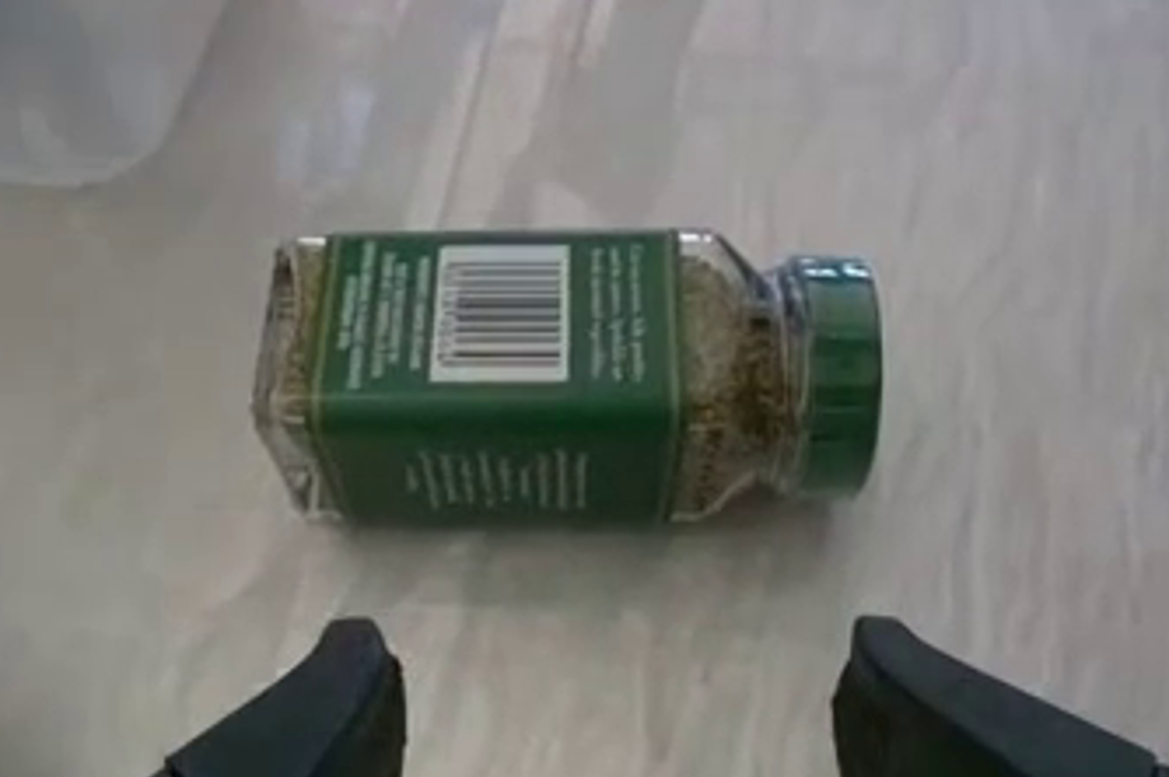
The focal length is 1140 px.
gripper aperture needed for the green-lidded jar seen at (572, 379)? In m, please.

The width across the green-lidded jar seen at (572, 379) works out to 0.053 m.

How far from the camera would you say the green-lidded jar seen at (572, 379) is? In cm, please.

The camera is separated from the green-lidded jar seen at (572, 379) by 19.0 cm.

